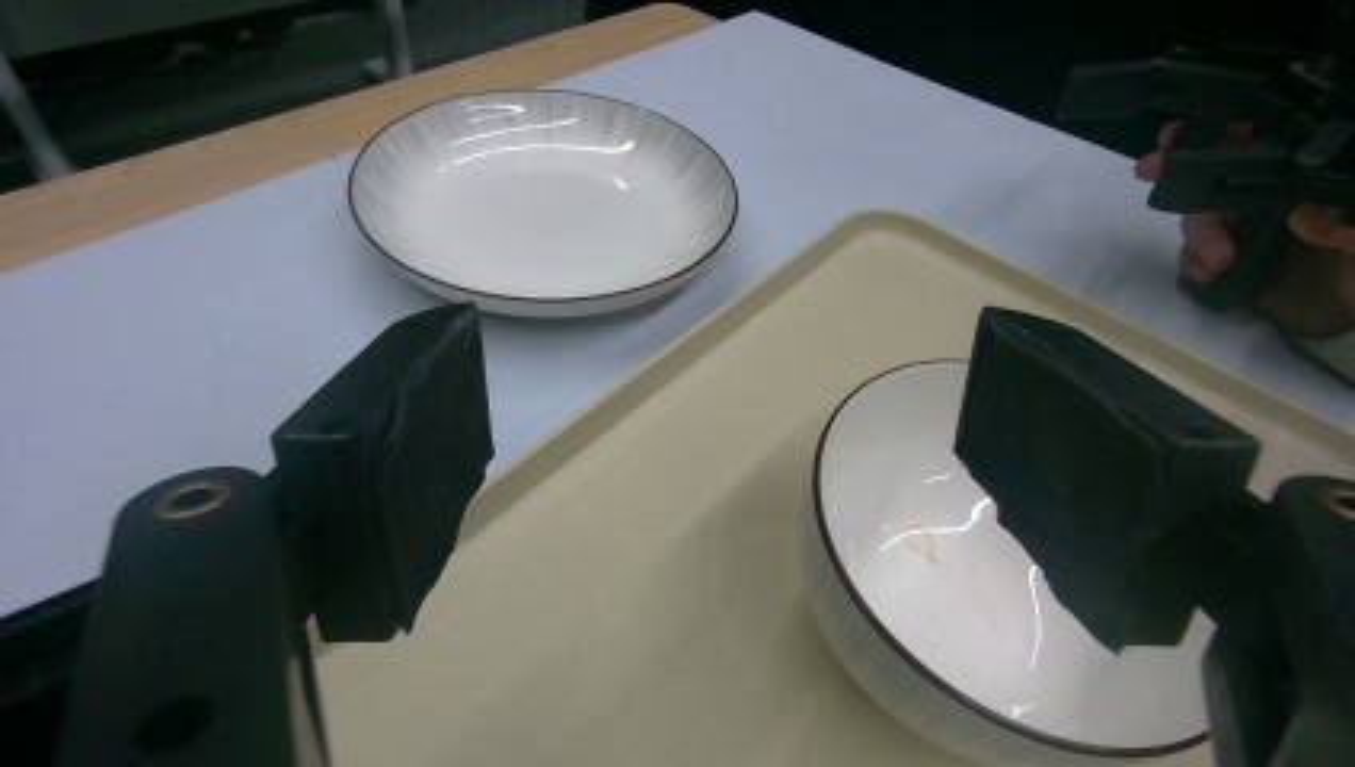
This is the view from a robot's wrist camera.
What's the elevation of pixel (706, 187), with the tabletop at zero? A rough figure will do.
2 centimeters

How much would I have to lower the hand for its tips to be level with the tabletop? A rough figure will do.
14 centimeters

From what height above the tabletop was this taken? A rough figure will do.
21 centimeters

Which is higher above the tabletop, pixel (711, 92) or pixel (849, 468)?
Pixel (849, 468)

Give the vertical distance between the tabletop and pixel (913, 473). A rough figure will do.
4 centimeters

